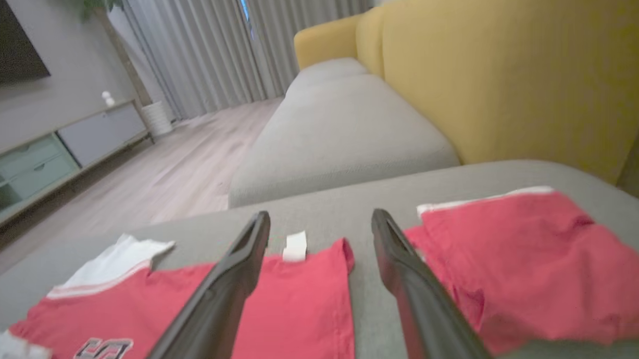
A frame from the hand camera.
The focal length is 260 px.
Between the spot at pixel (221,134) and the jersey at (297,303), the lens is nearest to the jersey at (297,303).
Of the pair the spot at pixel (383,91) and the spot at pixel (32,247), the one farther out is the spot at pixel (32,247).
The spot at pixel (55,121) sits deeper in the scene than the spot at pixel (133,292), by 184 centimeters.
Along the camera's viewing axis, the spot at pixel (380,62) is 148 centimeters out.
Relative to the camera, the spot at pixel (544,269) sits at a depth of 19 centimeters.
